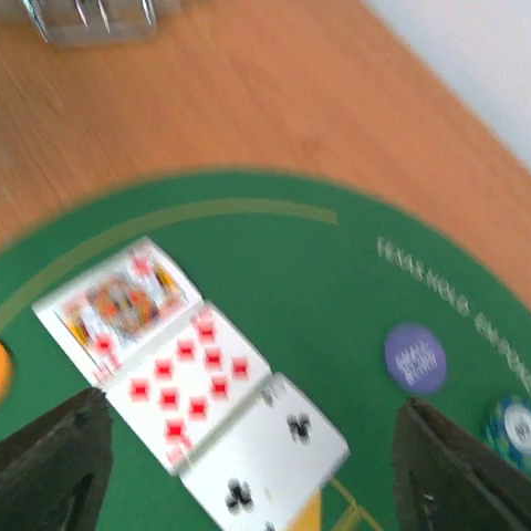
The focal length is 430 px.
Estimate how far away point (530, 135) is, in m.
0.429
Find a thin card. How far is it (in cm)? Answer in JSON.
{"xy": [259, 475], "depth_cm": 24.5}
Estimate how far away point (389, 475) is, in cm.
26.2
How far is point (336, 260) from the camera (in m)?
0.325
